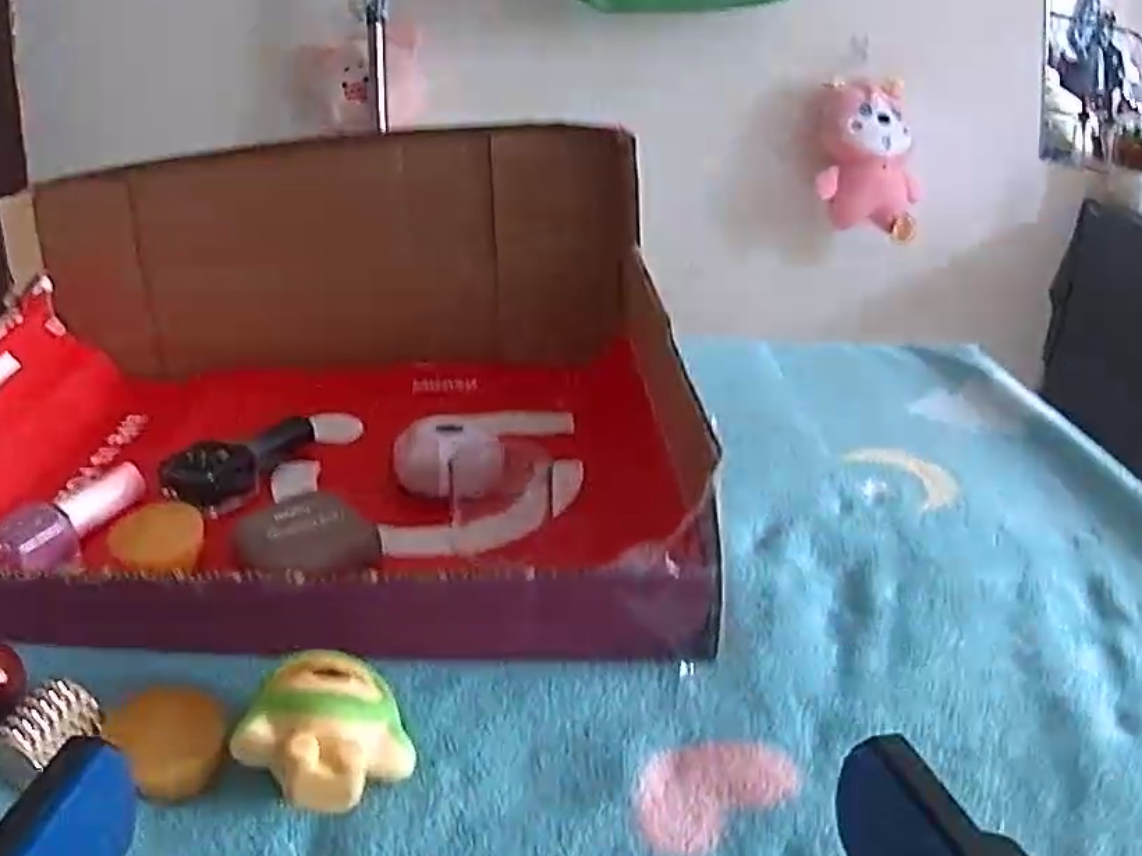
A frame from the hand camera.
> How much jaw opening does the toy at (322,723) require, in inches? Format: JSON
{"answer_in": 1.6}
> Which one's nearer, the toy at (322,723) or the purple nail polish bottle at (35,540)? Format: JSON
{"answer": "toy"}
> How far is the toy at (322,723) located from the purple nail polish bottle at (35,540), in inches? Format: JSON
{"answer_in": 6.7}
